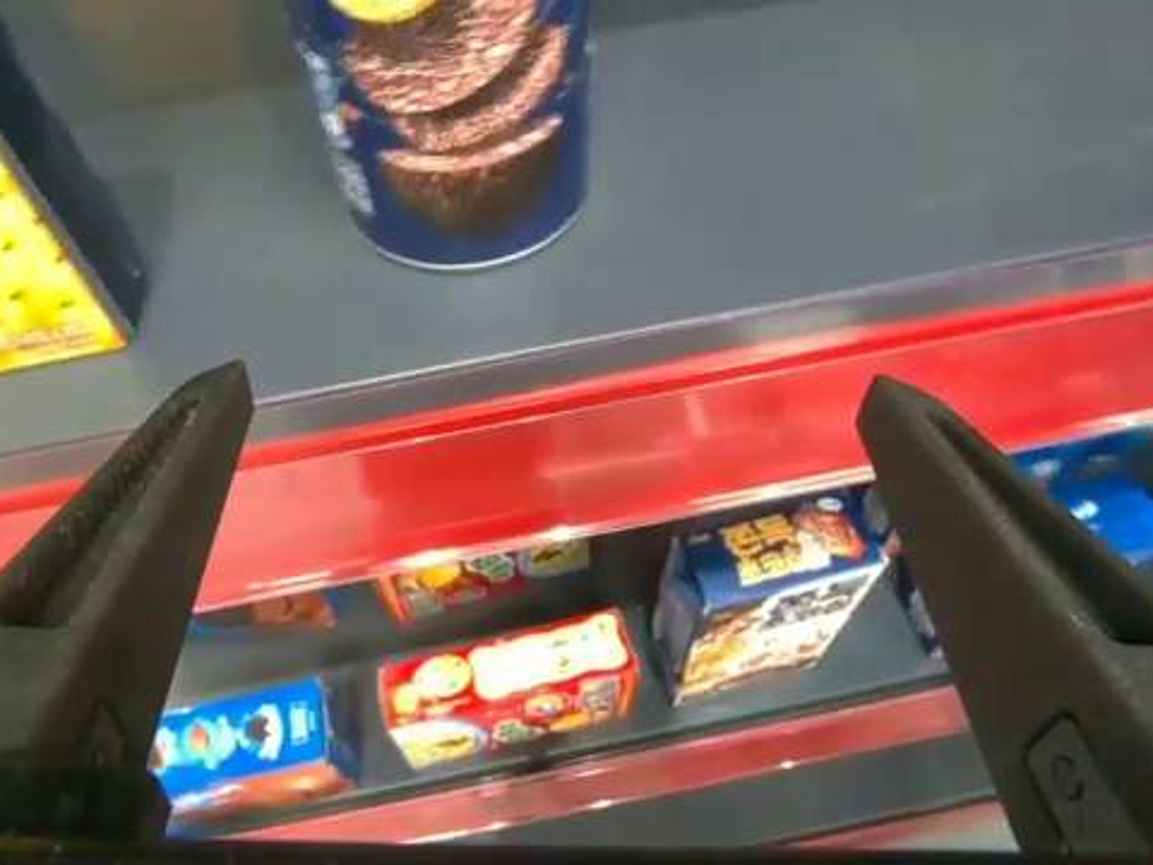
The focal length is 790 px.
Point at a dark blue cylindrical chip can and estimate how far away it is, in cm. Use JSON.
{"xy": [445, 121], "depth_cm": 16.1}
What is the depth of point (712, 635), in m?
0.42
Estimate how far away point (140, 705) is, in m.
0.09
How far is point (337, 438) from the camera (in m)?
0.18
